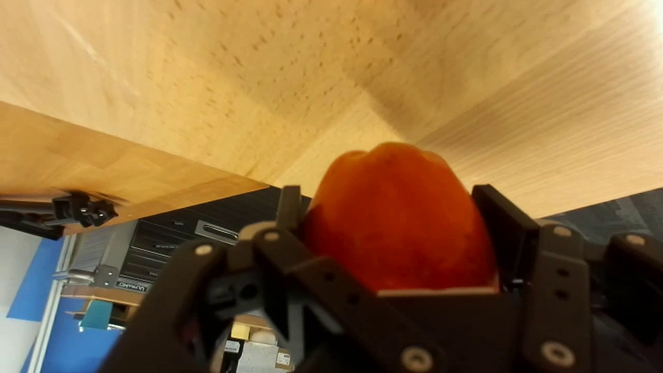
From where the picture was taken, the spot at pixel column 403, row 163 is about 13.0 cm away.
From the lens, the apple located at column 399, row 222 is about 11.7 cm away.
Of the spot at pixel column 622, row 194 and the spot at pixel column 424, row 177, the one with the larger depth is the spot at pixel column 622, row 194.
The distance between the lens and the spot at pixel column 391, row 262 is 11.3 cm.
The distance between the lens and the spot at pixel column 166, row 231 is 125.0 cm.
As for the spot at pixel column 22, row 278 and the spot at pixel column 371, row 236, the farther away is the spot at pixel column 22, row 278.
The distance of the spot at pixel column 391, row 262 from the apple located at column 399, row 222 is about 1.3 cm.
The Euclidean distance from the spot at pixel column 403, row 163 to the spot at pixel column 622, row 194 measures 15.8 cm.
